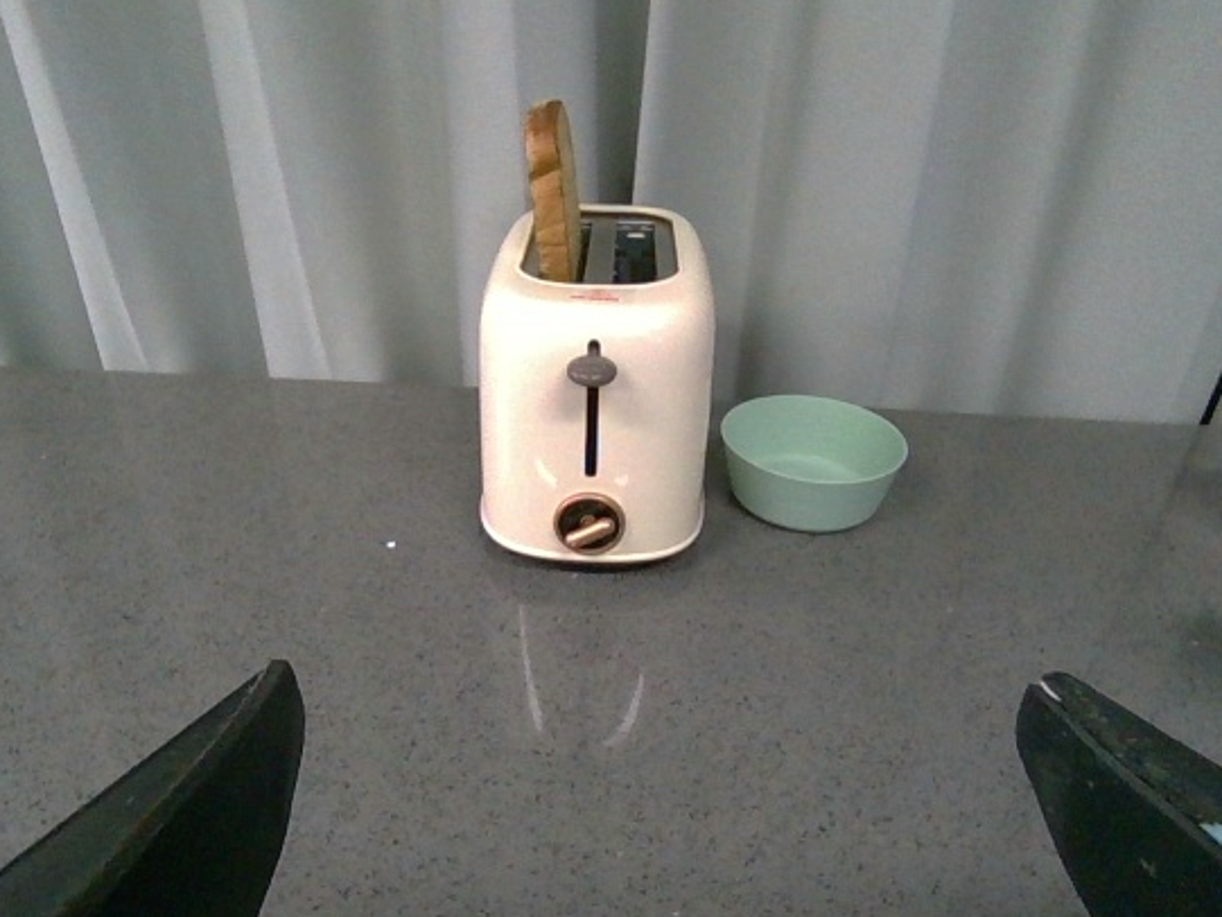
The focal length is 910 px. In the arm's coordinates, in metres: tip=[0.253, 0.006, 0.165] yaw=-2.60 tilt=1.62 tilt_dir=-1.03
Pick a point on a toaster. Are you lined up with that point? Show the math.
Toaster: pixel (597, 367)
Where the gripper would land if it went straight down: below the picture
Gap right in the picture ≈ 0.006 m
Gap up in the picture ≈ 0.346 m
Picture right, in the arm's axes = (cos(yaw), sin(yaw)) = (cos(-2.60), sin(-2.60)) = (-0.857, -0.516)
Picture up, in the arm's axes = (-sin(yaw), cos(yaw)) = (0.516, -0.857)
Move = gap right × picture right + gap up × picture up = 0.006 × (-0.857, -0.516) + 0.346 × (0.516, -0.857) = (0.173, -0.300) m
Target = tip + move = (0.253, 0.006) + (0.173, -0.300) = (0.426, -0.294) m
Distance to move = √(0.173² + (-0.300)²) = 0.346 m
Lined up (within 0.02 m)? 0.346 ≥ 0.02, so no
